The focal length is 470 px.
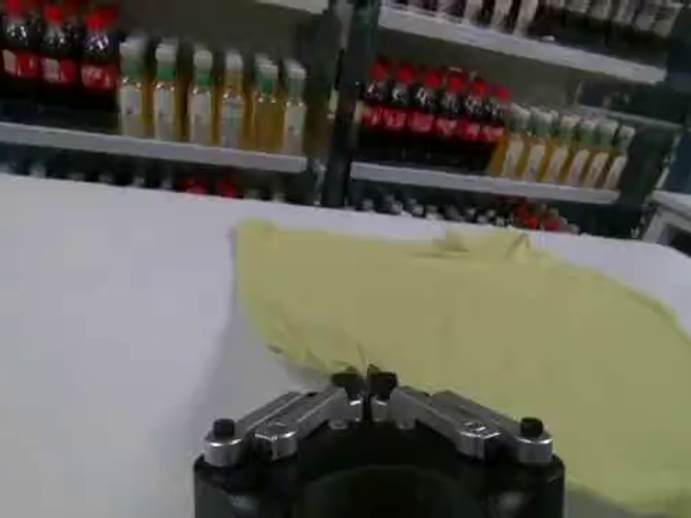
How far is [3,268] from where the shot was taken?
0.41 m

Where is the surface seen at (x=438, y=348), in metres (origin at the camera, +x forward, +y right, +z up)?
(0.434, 0.086, -0.083)

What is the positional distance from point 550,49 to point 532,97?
0.41m

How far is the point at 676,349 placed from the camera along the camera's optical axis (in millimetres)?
511

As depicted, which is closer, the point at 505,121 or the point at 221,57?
the point at 221,57

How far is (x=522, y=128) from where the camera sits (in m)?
1.30

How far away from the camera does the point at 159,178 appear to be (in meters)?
1.25

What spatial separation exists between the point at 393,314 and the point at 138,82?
0.86m

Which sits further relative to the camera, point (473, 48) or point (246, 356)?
point (473, 48)

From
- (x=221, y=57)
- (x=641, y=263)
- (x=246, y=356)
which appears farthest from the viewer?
(x=221, y=57)

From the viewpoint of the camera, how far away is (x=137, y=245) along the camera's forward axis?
488mm

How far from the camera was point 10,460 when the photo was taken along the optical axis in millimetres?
250

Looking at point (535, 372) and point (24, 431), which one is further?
point (535, 372)

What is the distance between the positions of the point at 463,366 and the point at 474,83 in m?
1.03

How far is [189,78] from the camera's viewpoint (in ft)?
3.49

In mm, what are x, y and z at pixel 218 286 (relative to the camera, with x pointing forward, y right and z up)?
(449, -123, -27)

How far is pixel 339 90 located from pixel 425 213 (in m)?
0.53

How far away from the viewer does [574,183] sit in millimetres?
1422

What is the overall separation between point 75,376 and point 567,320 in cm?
48.3

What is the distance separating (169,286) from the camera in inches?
17.00

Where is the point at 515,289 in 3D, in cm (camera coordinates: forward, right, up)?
(56.4, 20.5, -3.7)

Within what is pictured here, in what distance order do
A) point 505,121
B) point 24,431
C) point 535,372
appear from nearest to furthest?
1. point 24,431
2. point 535,372
3. point 505,121

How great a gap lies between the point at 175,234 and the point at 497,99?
1.03m
